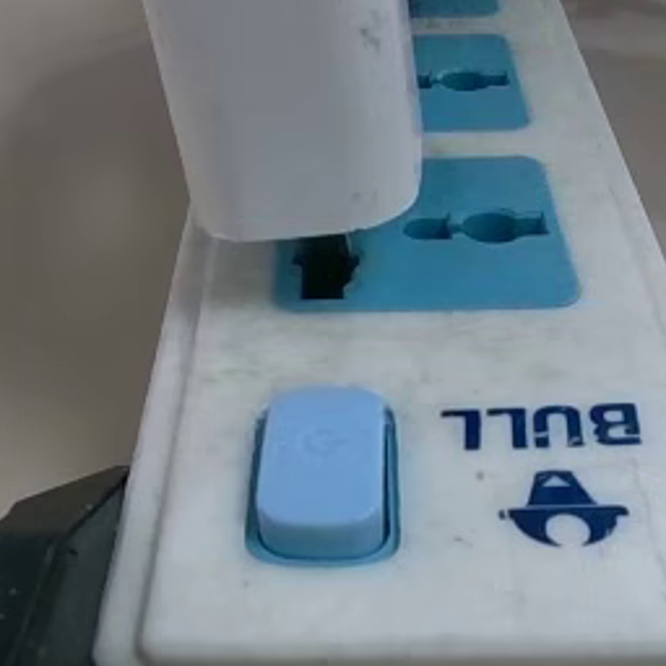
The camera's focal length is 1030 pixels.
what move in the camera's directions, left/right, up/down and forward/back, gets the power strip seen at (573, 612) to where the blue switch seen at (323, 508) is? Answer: Left 1.9 cm; up 0.8 cm; forward 0.5 cm
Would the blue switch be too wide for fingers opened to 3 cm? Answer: No
